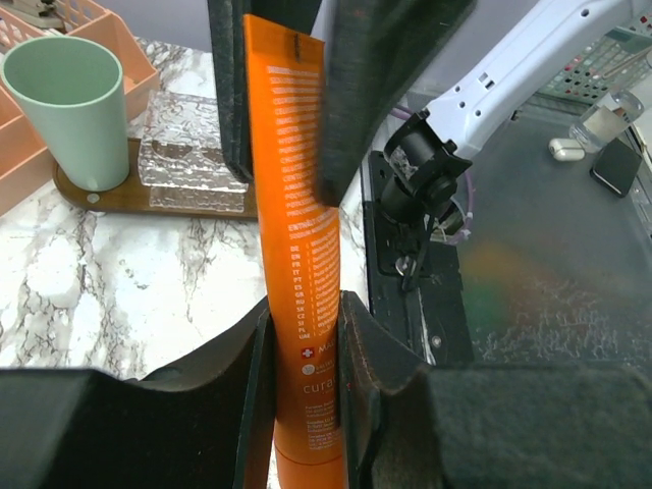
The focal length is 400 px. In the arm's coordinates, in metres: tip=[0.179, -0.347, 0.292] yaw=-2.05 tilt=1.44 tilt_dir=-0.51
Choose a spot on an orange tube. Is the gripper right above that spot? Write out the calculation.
Orange tube: at (300, 229)
Going straight down, the gripper lands at: (310, 299)
Offset right in the picture ~ -0.013 m
Offset up in the picture ~ -0.008 m, after correcting for the viewing angle (in raw pixels, the point is above the landing spot)
Picture right, in the arm's axes = (cos(yaw), sin(yaw)) = (cos(-2.05), sin(-2.05)) = (-0.461, -0.887)
Picture up, in the arm's axes = (-sin(yaw), cos(yaw)) = (0.887, -0.461)
Move = offset right * picture right + offset up * picture up = -0.013 * (-0.461, -0.887) + (-0.008) * (0.887, -0.461) = (-0.001, 0.015) m
New position = tip + move = (0.179, -0.347) + (-0.001, 0.015) = (0.178, -0.332) m
Length of the move = sqrt((-0.001)**2 + 0.015**2) = 0.015 m
Lined up (within 0.02 m)? 0.015 < 0.02, so yes
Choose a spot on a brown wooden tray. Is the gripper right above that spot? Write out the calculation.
Brown wooden tray: at (129, 198)
Going straight down, the gripper lands at: (310, 299)
Offset right in the picture ~ -0.154 m
Offset up in the picture ~ 0.213 m
Picture right, in the arm's axes = (cos(yaw), sin(yaw)) = (cos(-2.05), sin(-2.05)) = (-0.461, -0.887)
Picture up, in the arm's axes = (-sin(yaw), cos(yaw)) = (0.887, -0.461)
Move = offset right * picture right + offset up * picture up = -0.154 * (-0.461, -0.887) + 0.213 * (0.887, -0.461) = (0.260, 0.038) m
New position = tip + move = (0.179, -0.347) + (0.260, 0.038) = (0.439, -0.309) m
Length of the move = sqrt(0.260**2 + 0.038**2) = 0.263 m
Lined up (within 0.02 m)? 0.263 >= 0.02, so no
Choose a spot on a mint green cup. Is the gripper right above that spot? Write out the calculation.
Mint green cup: at (64, 78)
Going straight down, the gripper lands at: (310, 299)
Offset right in the picture ~ -0.209 m
Offset up in the picture ~ 0.269 m
Picture right, in the arm's axes = (cos(yaw), sin(yaw)) = (cos(-2.05), sin(-2.05)) = (-0.461, -0.887)
Picture up, in the arm's axes = (-sin(yaw), cos(yaw)) = (0.887, -0.461)
Move = offset right * picture right + offset up * picture up = -0.209 * (-0.461, -0.887) + 0.269 * (0.887, -0.461) = (0.335, 0.061) m
New position = tip + move = (0.179, -0.347) + (0.335, 0.061) = (0.514, -0.286) m
Length of the move = sqrt(0.335**2 + 0.061**2) = 0.341 m
Lined up (within 0.02 m)? 0.341 >= 0.02, so no
